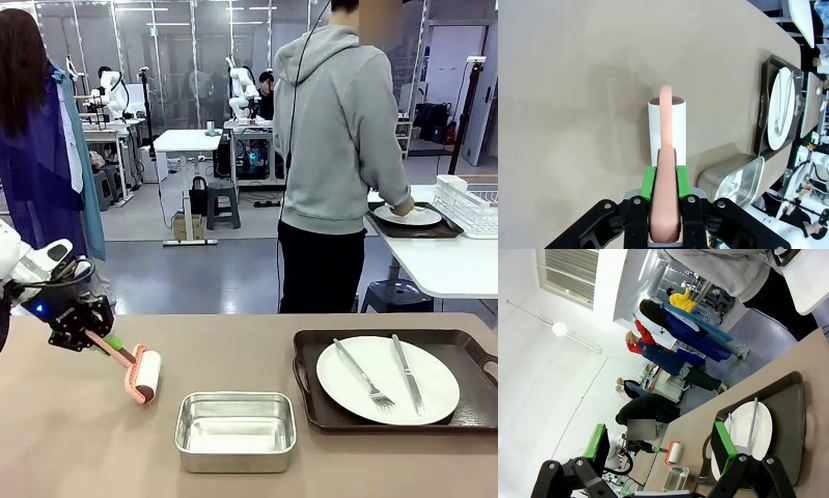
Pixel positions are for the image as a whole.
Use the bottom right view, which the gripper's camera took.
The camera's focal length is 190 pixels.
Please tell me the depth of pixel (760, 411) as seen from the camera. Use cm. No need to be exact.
I'd estimate 47 cm.

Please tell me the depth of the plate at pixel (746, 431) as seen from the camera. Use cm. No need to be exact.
I'd estimate 49 cm.

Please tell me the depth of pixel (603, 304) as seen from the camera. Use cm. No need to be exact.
I'd estimate 399 cm.

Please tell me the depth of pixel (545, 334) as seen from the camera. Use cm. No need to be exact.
I'd estimate 458 cm.

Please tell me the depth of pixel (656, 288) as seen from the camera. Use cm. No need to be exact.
I'd estimate 592 cm.

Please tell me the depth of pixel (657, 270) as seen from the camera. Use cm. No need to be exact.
I'd estimate 504 cm.

